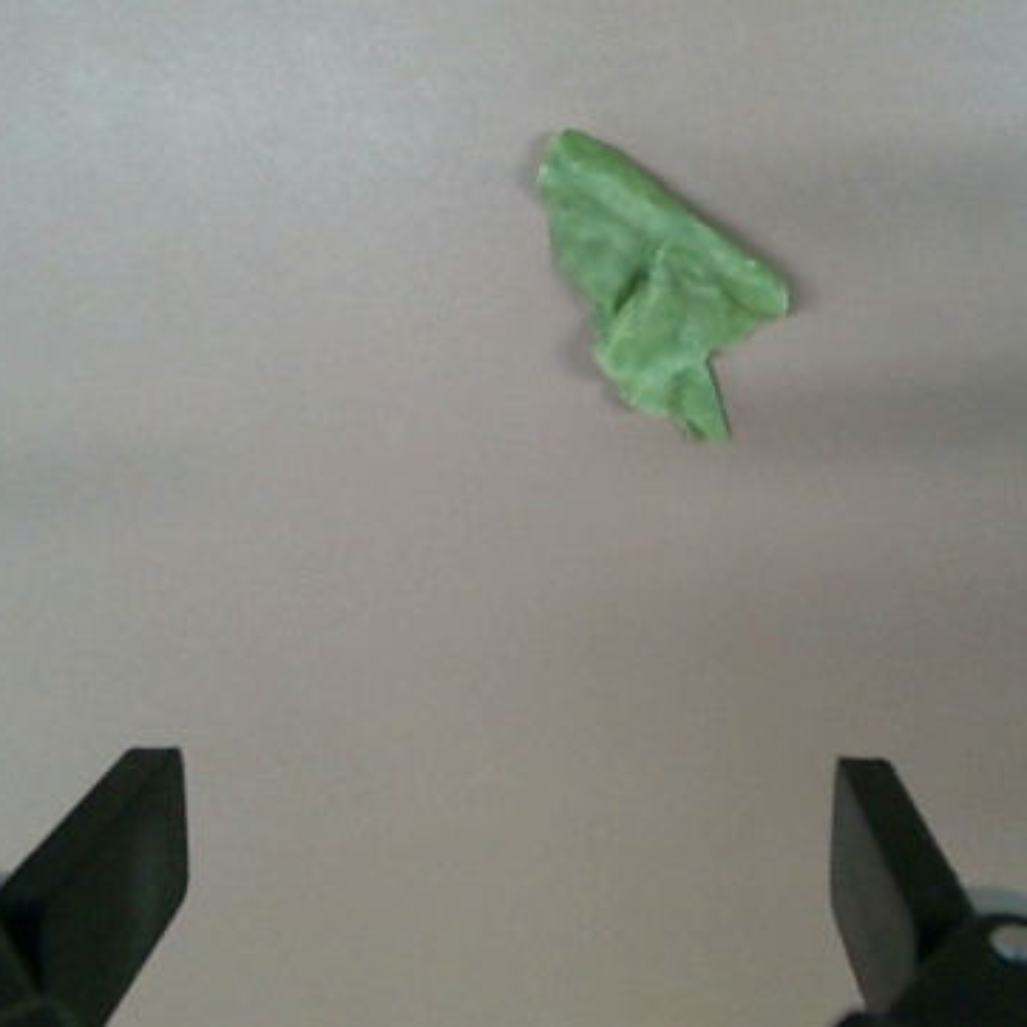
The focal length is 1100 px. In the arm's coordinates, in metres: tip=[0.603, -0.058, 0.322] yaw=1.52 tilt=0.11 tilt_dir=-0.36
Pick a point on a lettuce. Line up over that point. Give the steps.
Lettuce: pixel (651, 290)
Going straight down, the gripper lands at: (582, 397)
Offset right in the picture ≈ 0.030 m
Offset up in the picture ≈ 0.048 m
Picture right, in the arm's axes = (cos(yaw), sin(yaw)) = (cos(1.52), sin(1.52)) = (0.051, 0.999)
Picture up, in the arm's axes = (-sin(yaw), cos(yaw)) = (-0.999, 0.051)
Move = offset right × picture right + offset up × picture up = 0.030 × (0.051, 0.999) + 0.048 × (-0.999, 0.051) = (-0.046, 0.032) m
Target = tip + move = (0.603, -0.058) + (-0.046, 0.032) = (0.557, -0.026) m
Length of the move = √((-0.046)² + 0.032²) = 0.056 m
Already lined up (within 0.02 m)? 0.056 ≥ 0.02, so no
